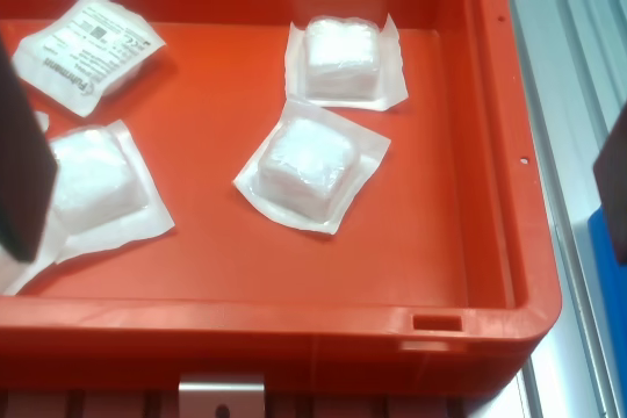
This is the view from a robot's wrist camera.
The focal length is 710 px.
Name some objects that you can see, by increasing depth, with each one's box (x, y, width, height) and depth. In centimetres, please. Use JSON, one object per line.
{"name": "white packaged gauze", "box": [51, 121, 123, 140], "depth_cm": 40.7}
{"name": "white packaged gauze", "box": [235, 100, 155, 135], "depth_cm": 40.9}
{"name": "white packaged gauze", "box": [286, 16, 122, 94], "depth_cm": 45.7}
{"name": "white packaged gauze", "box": [13, 0, 152, 117], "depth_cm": 45.7}

